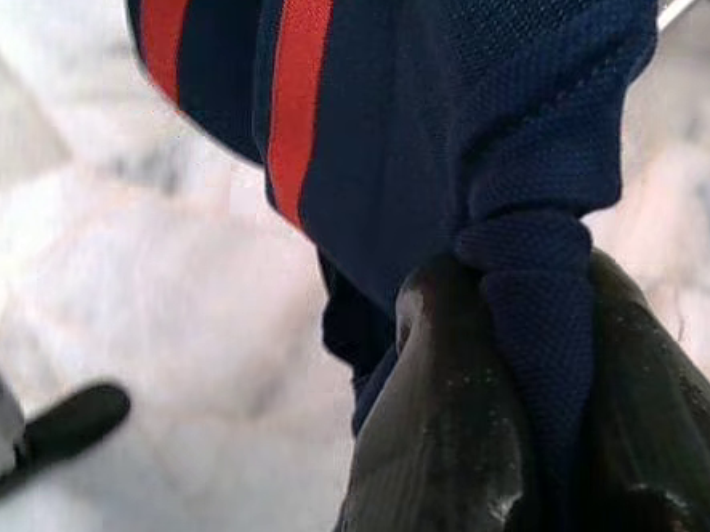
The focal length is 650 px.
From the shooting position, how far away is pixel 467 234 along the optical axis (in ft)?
0.234

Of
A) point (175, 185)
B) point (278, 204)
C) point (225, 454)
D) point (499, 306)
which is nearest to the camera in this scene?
point (499, 306)

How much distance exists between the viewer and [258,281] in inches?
34.16

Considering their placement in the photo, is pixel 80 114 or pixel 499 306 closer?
pixel 499 306

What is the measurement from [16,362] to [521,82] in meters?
0.852

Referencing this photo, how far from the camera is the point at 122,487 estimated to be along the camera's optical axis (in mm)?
750

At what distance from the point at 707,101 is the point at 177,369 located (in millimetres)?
938

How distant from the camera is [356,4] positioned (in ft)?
0.431

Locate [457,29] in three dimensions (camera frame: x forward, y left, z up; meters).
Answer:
(0.076, -0.012, 0.028)

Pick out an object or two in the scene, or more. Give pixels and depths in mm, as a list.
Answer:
- shirt (539, 274): 64 mm

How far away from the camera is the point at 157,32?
202mm

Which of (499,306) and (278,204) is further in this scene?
(278,204)

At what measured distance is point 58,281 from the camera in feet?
2.777

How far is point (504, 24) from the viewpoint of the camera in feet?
0.235

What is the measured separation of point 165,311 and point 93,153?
26.2 centimetres

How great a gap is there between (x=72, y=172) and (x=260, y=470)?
0.485 meters

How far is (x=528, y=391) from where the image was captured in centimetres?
5.9

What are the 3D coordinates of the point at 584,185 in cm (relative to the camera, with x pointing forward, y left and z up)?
(7.0, -2.6, 0.9)
